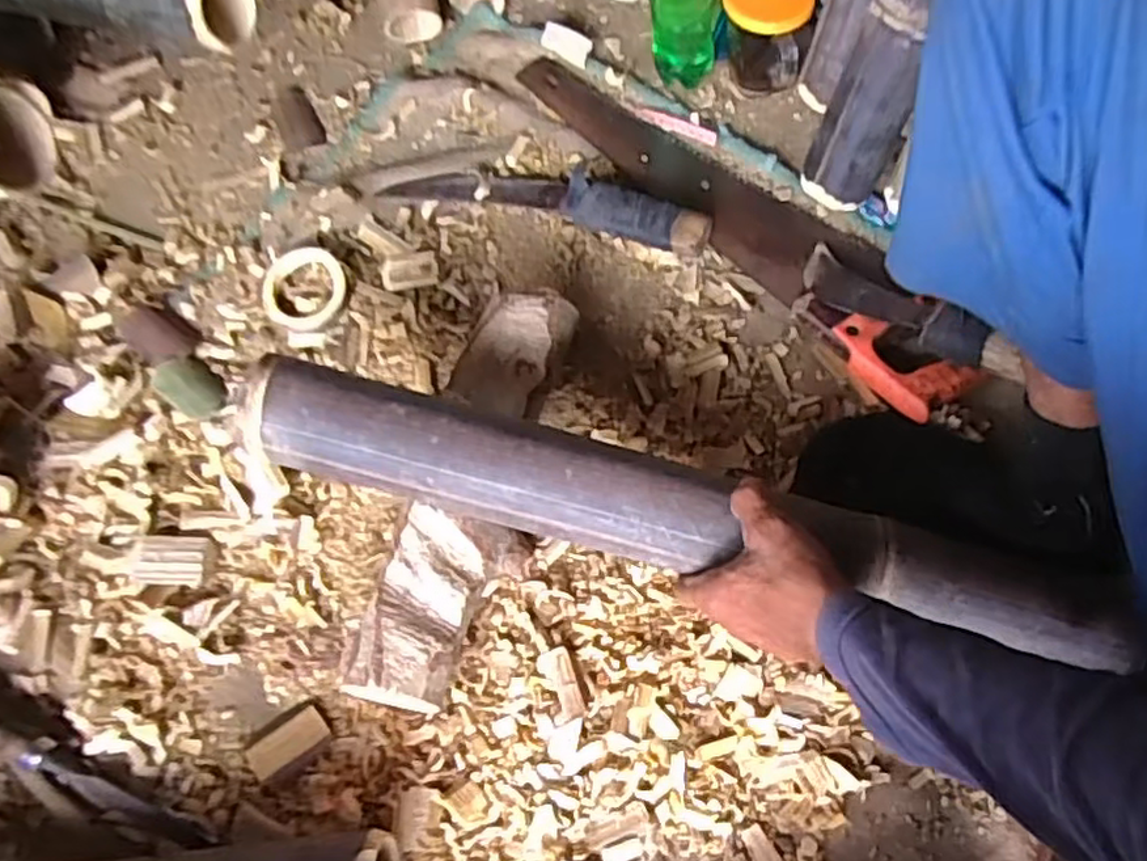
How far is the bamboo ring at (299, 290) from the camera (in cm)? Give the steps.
Edges: (304, 246), (304, 334)
Physical size: about 7.6 cm
Size in the image = 334 - 246 = 88 px
Focal length: about 810 px
Distance from the camera = focal length * physical size / size in the image = 810 * 7.6 / 88 = 70.0 cm
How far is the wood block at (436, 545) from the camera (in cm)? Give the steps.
Edges: (547, 293), (392, 708)
Physical size: about 33.3 cm
Size in the image = sqrt((547 - 392)^2 + (708 - 293)^2) = 443 px
Distance from the camera = focal length * physical size / size in the image = 810 * 33.3 / 443 = 60.9 cm
